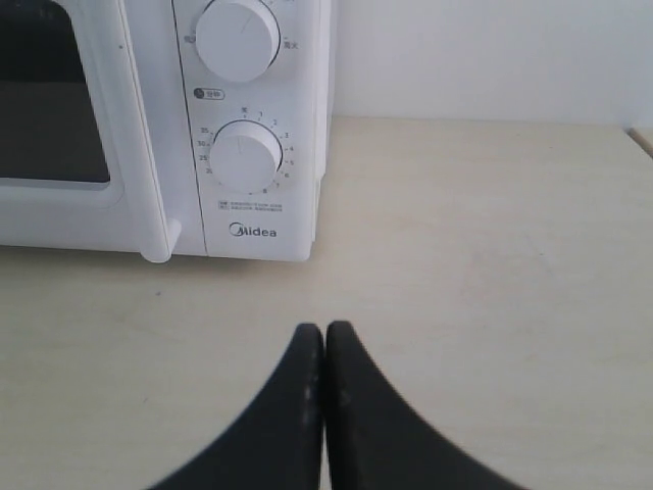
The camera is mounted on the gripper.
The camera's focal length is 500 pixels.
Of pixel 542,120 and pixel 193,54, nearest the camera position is pixel 193,54.
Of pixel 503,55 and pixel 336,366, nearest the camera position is pixel 336,366.
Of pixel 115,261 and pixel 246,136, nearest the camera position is pixel 246,136.
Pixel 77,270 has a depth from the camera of 41cm.
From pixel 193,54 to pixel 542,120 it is 53cm.
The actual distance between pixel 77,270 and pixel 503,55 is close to 54cm.
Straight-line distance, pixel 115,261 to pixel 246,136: 18cm.
